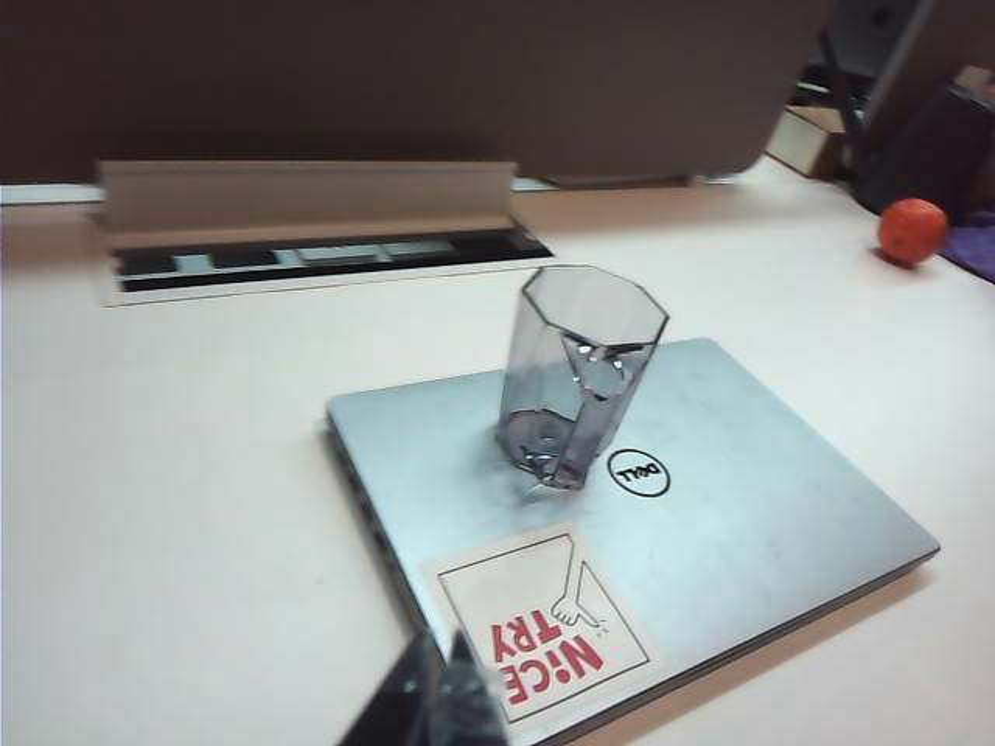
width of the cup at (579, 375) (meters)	0.072
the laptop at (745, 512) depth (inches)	16.8
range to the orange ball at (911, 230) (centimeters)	84.3
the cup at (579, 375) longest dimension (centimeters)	12.4
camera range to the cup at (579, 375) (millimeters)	351
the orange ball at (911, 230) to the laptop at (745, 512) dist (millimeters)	592
